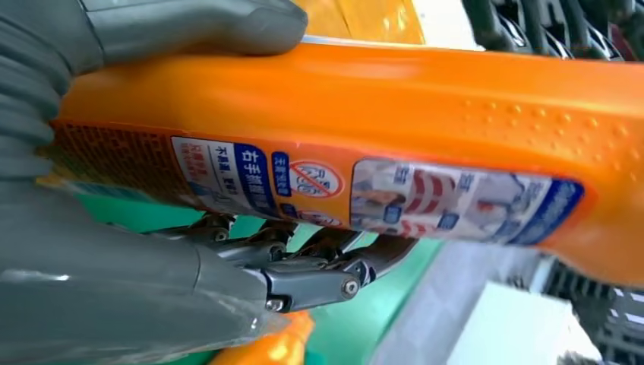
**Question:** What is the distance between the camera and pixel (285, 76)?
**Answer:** around 10.7 cm

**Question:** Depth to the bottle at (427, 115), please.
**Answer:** around 10.0 cm

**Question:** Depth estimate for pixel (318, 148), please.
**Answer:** around 10.7 cm

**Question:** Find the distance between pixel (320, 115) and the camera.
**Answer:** around 10.5 cm

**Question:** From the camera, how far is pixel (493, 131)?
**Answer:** around 9.6 cm

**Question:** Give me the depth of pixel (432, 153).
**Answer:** around 10.1 cm

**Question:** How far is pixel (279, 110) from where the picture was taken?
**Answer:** around 10.8 cm

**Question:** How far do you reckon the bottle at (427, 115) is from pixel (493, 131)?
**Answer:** around 2.0 cm

